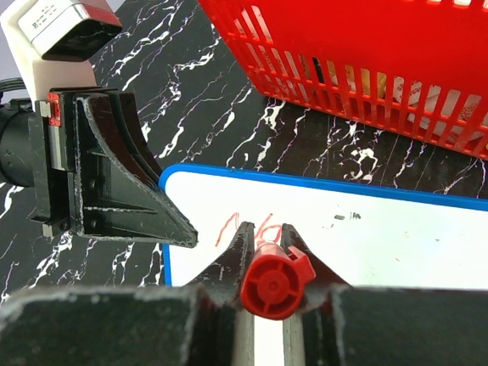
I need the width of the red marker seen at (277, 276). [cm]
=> 1.4 centimeters
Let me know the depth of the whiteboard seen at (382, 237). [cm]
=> 20.3 centimeters
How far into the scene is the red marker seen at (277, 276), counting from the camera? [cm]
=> 7.8 centimeters
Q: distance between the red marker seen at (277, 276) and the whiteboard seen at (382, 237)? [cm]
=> 14.2 centimeters
